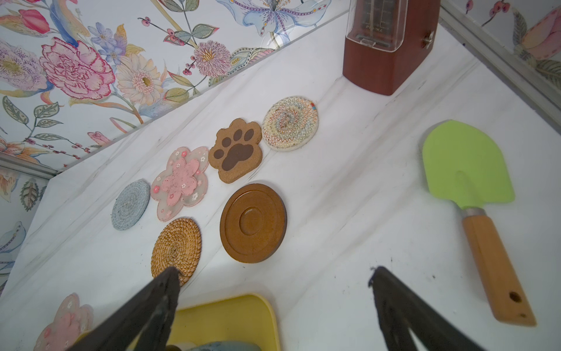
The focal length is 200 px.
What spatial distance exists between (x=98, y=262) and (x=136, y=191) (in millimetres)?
148

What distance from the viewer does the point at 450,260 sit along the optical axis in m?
0.199

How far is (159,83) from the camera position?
515mm

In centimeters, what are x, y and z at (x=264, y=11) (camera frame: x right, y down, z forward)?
(-1.9, -31.4, 42.7)

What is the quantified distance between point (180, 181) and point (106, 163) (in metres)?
0.324

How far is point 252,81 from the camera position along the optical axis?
0.437m

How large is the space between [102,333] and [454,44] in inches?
17.40

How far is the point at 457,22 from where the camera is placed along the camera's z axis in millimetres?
336

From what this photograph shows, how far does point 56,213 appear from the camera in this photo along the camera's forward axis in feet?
1.829

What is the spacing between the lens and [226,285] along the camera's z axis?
11.07 inches

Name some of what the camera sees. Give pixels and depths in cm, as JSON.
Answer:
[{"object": "green spatula", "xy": [467, 170], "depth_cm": 21.8}]

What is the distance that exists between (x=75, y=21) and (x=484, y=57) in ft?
2.313

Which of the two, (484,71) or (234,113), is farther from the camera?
(234,113)

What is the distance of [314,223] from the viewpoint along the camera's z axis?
266 millimetres

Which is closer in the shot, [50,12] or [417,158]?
[417,158]

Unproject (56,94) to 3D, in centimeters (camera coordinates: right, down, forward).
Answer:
(-54.8, -16.8, 49.5)

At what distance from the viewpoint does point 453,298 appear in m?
0.188

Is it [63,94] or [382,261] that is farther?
[63,94]
